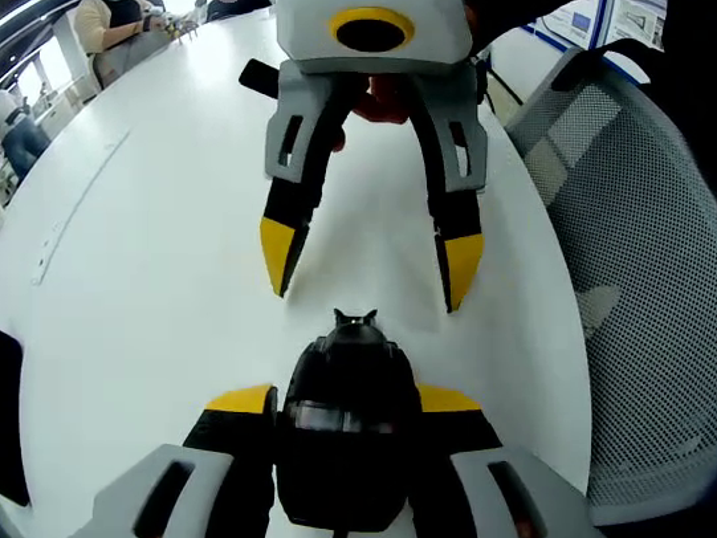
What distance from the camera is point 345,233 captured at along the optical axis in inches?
8.46

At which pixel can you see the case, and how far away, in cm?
(346, 432), 7.2 cm

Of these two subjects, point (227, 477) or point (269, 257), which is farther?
point (269, 257)

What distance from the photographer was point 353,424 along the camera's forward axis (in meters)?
0.07

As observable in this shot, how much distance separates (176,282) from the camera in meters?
0.19

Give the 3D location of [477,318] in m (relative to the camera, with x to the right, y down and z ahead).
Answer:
(0.084, 0.035, 0.183)

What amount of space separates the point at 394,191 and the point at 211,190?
17.5cm

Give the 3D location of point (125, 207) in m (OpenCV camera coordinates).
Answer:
(-0.267, -0.067, 0.233)

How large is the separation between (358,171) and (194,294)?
0.18 m

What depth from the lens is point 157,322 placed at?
0.17 meters

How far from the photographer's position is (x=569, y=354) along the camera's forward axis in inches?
6.51

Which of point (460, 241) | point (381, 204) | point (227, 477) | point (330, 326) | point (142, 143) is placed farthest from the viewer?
point (142, 143)

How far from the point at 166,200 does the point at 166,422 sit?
21.2 centimetres

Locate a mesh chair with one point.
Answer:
(650, 268)

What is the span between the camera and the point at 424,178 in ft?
0.80

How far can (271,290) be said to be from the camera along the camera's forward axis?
19.2 cm

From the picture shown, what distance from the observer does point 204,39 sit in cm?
66.2

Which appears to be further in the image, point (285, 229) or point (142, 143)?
point (142, 143)

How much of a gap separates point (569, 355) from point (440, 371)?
0.11m
